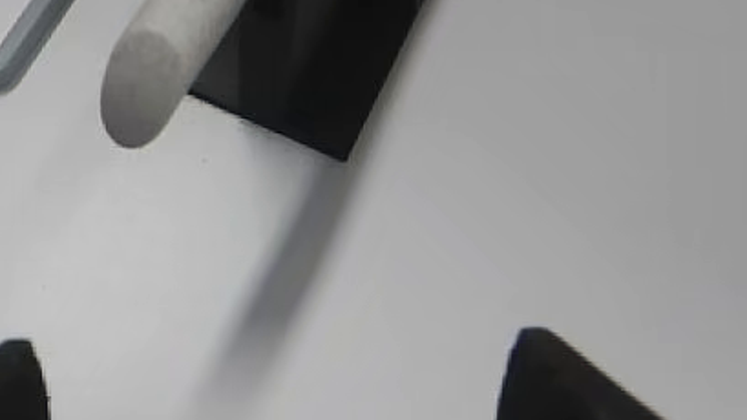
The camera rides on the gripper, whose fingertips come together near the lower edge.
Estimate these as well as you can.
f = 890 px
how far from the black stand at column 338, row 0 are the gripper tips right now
247 mm
